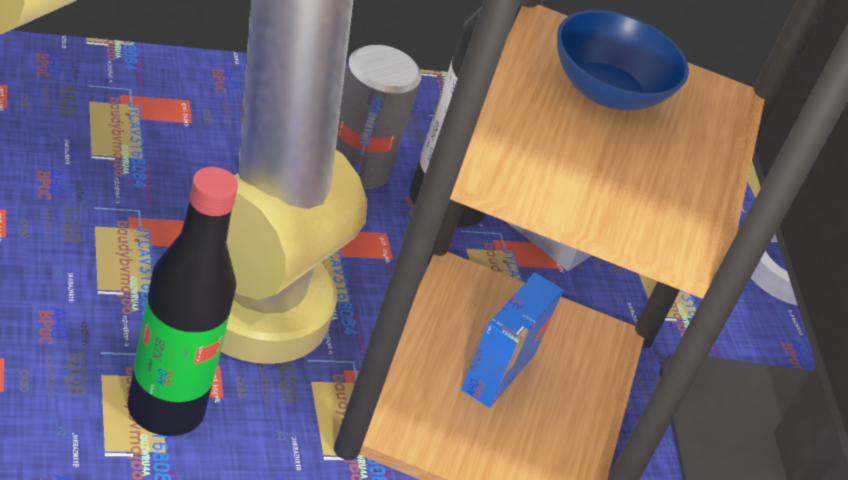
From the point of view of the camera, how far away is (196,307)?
108.8 cm

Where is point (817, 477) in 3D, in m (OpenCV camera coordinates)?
(0.323, 0.195, 1.288)

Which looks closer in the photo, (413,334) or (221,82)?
(413,334)

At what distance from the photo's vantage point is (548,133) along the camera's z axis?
3.599 feet

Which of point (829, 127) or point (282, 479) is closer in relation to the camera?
point (829, 127)

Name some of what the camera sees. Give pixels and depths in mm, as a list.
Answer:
- box (511, 339): 1216 mm
- can (376, 110): 1375 mm

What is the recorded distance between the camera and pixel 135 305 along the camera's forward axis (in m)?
1.267

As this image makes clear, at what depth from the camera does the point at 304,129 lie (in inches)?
44.78

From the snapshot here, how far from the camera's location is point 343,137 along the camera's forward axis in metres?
1.407

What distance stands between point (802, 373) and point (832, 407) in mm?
180

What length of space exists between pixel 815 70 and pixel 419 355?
0.416 metres

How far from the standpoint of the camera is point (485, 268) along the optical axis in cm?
138.9

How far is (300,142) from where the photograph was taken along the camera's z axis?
1143 millimetres

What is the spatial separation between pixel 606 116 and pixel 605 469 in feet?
0.976

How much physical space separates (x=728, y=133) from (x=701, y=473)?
11.62 inches

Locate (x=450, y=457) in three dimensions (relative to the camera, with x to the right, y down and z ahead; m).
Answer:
(0.021, 0.169, 1.218)

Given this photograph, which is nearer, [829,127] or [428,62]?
[829,127]

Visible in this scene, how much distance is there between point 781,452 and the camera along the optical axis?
1.314 meters
